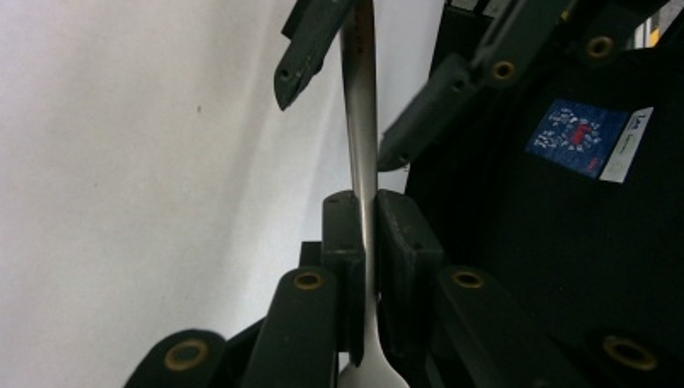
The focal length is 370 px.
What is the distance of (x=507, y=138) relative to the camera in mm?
253

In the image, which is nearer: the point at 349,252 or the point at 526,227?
the point at 349,252

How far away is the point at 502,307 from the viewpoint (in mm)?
59

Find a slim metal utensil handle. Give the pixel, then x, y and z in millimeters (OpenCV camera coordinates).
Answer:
(361, 136), at (5, -15, 95)

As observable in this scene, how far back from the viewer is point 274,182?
0.183 meters

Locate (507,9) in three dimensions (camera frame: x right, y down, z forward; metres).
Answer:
(0.044, -0.049, 0.099)

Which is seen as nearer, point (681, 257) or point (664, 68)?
point (681, 257)

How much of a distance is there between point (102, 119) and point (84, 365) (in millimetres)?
109

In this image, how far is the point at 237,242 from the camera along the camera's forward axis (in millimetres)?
175

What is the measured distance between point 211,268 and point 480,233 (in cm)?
16.9

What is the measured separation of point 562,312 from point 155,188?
0.734 ft

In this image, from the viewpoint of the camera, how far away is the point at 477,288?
0.208 ft

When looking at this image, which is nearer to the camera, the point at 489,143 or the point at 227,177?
the point at 227,177

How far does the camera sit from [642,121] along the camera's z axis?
0.223m

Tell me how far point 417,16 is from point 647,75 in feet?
0.493

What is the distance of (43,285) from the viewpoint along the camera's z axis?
155 millimetres

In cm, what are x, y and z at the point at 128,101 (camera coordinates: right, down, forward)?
(-10.2, -4.4, 17.4)

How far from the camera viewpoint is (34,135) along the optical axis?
6.44 inches
